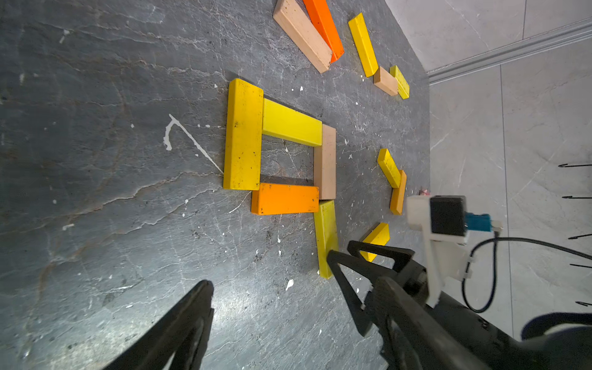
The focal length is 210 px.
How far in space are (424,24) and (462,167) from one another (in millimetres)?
425

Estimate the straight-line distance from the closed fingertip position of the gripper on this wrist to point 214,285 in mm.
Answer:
107

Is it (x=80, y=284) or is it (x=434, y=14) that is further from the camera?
(x=434, y=14)

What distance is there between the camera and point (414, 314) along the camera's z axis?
68 mm

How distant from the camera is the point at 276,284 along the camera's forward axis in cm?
21.7

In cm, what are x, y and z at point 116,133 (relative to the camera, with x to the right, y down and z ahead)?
(-11.4, -2.6, 13.1)

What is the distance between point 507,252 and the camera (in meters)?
0.58

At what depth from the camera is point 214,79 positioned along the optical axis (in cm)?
17.7

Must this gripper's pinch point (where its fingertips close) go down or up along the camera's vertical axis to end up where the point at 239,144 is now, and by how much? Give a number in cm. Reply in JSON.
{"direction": "up", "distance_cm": 7.7}

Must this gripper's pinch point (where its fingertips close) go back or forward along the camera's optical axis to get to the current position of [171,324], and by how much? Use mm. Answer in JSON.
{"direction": "back", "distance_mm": 29}

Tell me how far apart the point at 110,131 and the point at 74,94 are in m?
0.02

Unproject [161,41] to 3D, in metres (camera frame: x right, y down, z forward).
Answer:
(-0.097, -0.093, 0.150)

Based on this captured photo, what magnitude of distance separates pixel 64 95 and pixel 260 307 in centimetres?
20.7

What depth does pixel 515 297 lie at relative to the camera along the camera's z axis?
0.57 meters

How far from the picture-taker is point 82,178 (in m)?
0.12

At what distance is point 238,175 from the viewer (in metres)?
0.17

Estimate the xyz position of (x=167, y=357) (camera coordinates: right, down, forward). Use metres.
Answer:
(-0.038, 0.050, 0.061)

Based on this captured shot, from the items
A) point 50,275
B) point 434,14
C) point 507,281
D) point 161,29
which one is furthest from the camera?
point 507,281

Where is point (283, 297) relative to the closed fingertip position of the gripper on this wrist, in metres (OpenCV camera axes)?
(-0.013, 0.071, 0.127)

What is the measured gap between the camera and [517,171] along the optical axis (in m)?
0.59

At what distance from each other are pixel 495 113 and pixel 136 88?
0.88 m

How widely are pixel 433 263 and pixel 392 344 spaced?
136 millimetres

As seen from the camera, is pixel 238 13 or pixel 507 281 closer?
pixel 238 13

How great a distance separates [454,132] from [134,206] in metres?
0.87

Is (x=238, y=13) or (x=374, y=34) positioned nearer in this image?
(x=238, y=13)

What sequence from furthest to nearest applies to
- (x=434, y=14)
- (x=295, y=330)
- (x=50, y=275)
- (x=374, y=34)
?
(x=434, y=14) → (x=374, y=34) → (x=295, y=330) → (x=50, y=275)

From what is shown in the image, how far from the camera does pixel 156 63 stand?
0.485 feet
